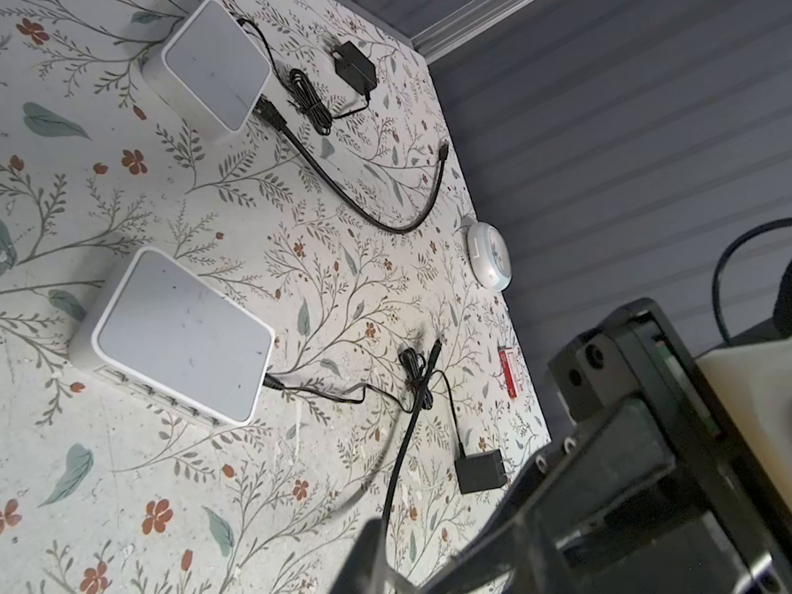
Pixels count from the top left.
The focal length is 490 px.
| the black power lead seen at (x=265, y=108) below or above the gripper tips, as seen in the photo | above |
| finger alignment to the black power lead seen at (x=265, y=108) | left 6.1 inches / up 0.5 inches |
